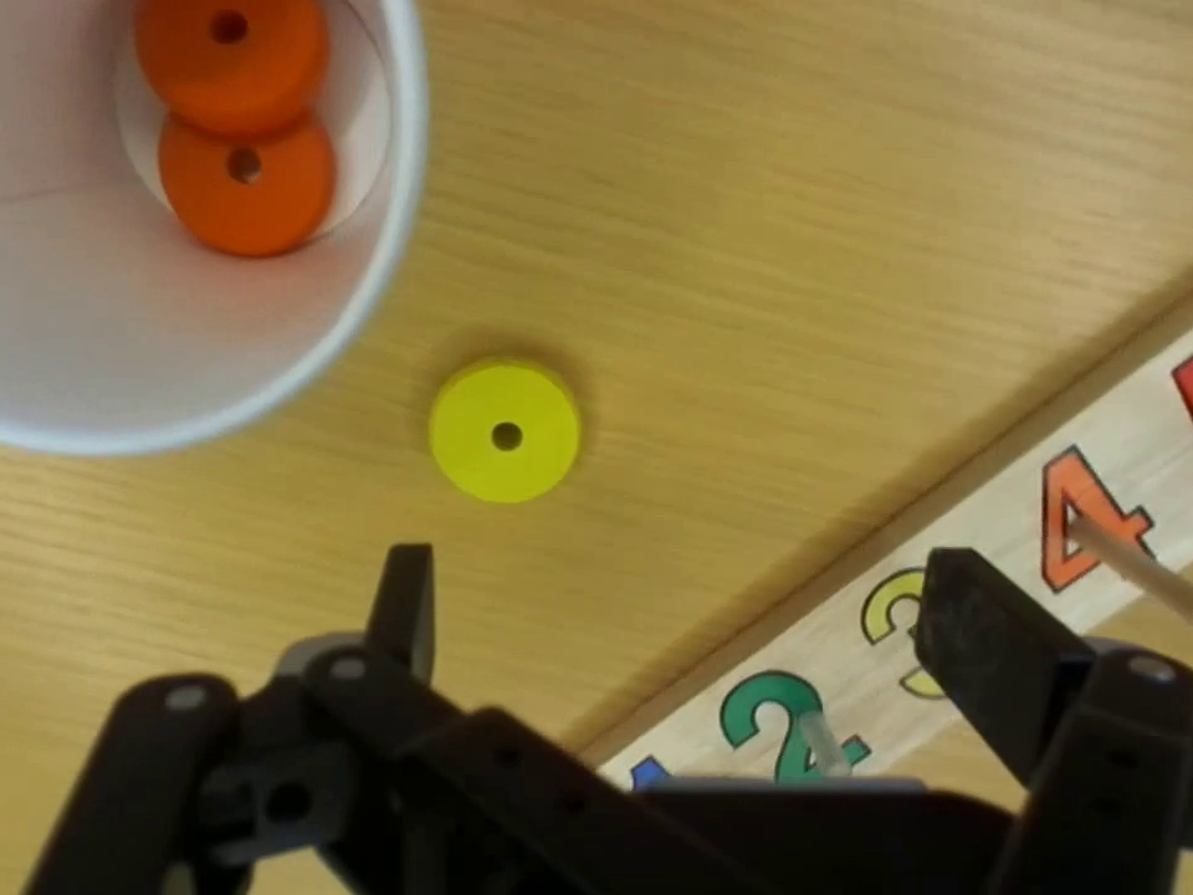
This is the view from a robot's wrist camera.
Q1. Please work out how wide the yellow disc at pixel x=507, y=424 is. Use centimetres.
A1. 3.6 cm

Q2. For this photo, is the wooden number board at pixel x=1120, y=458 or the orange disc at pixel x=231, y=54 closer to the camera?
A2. the orange disc

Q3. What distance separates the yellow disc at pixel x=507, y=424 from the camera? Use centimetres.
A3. 22.4 cm

